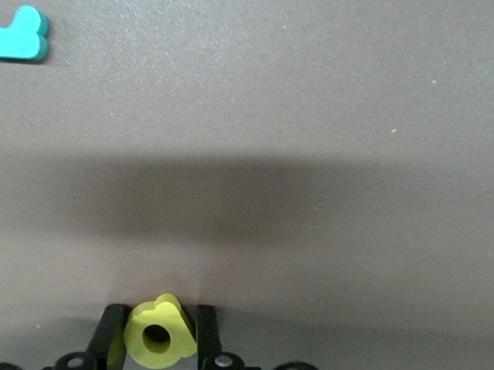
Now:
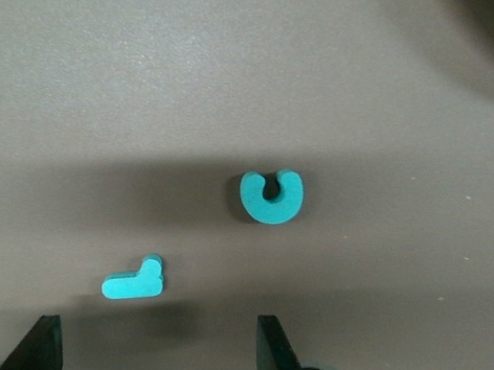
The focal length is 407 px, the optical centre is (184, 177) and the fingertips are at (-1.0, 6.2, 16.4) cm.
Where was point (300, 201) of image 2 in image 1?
out of view
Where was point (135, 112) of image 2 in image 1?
out of view
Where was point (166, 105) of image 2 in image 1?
out of view
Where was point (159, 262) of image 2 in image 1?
[39, 13]
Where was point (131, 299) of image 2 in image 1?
out of view
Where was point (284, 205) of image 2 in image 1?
out of view
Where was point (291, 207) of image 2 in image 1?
out of view
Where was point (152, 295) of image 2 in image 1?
[26, 57]
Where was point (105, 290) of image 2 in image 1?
out of view
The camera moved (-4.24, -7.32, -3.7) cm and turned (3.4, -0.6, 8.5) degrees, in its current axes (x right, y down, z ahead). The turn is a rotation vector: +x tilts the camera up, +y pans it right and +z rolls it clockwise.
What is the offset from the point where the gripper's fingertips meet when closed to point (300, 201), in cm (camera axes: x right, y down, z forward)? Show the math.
Match in image 1: out of view, so can't triangulate
Depth ≈ 16.5 cm
Right of the camera = (x - centre x) × depth / focal length = (300 - 184) × 16.5 / 407 = 4.7 cm
Down from the camera = (y - centre y) × depth / focal length = (201 - 177) × 16.5 / 407 = 1.0 cm
Offset = (right, down, depth) - fingertips = (4.7, 1.0, 16.5) - (-1.0, 6.2, 16.4) = (5.7, -5.2, 0.1) cm
Would the fingertips close on that exact spot? no
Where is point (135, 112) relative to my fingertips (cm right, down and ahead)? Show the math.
Match in image 1: out of view, so can't triangulate
Depth ≈ 16.7 cm
Right of the camera = (x - centre x) × depth / focal length = (135 - 184) × 16.7 / 407 = -2.0 cm
Down from the camera = (y - centre y) × depth / focal length = (112 - 177) × 16.7 / 407 = -2.7 cm
Offset = (right, down, depth) - fingertips = (-2.0, -2.7, 16.7) - (-1.0, 6.2, 16.4) = (-1.0, -8.9, 0.3) cm
Would the fingertips close on that exact spot? no
